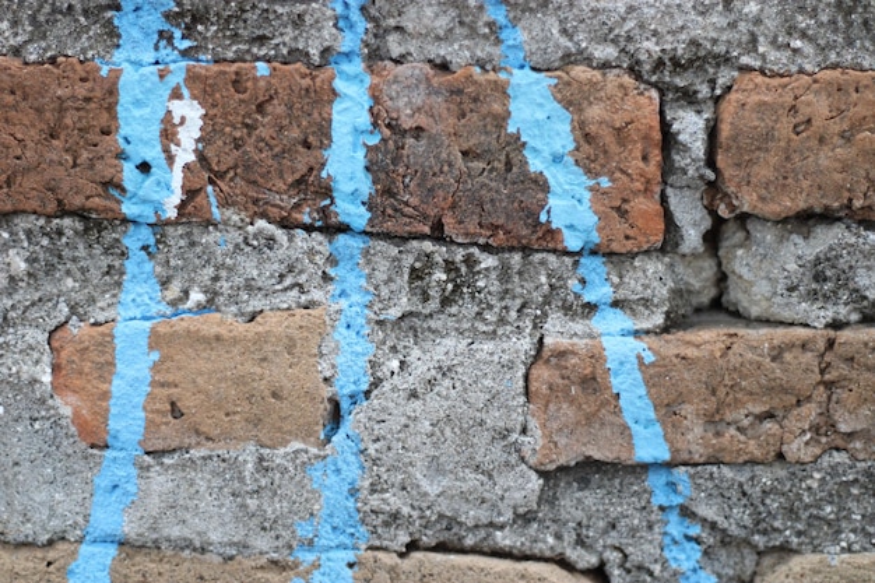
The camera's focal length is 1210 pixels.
Before I go further, how long is the white paint spot @ (185, 146)? Tell me briefly.
Along its longest axis, the white paint spot @ (185, 146) measures 49 millimetres.
From where this photo was taken, how far away is the orange brick @ (204, 382)? Tell me briefly.
The z-distance from the camera to the orange brick @ (204, 382) is 506 millimetres.
The orange brick @ (204, 382), length end to end? Tell me briefly.
At its longest, the orange brick @ (204, 382) measures roughly 112 millimetres.
What is the depth value of the white paint spot @ (185, 146)? Tell me briefly.
From where the picture was taken, the white paint spot @ (185, 146) is about 496 millimetres away.
